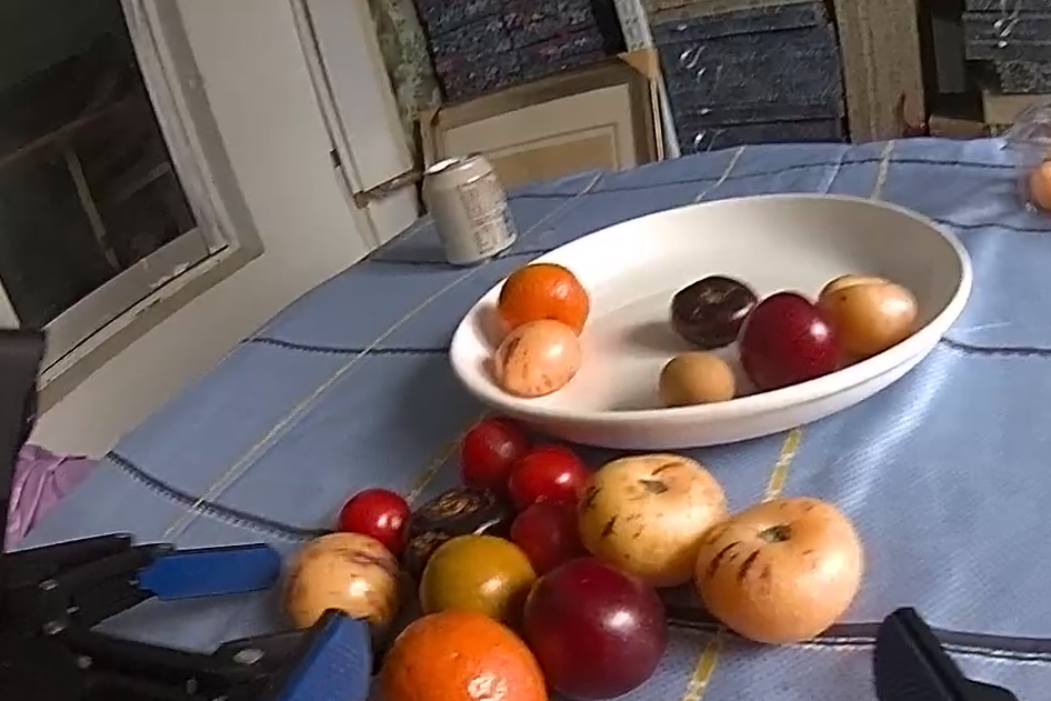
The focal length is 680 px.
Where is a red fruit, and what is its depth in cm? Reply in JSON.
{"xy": [593, 622], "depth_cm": 17.6}
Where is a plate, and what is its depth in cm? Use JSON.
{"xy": [772, 241], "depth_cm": 40.7}
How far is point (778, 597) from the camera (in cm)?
17.1
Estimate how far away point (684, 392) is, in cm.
26.4
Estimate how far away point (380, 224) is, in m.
1.613
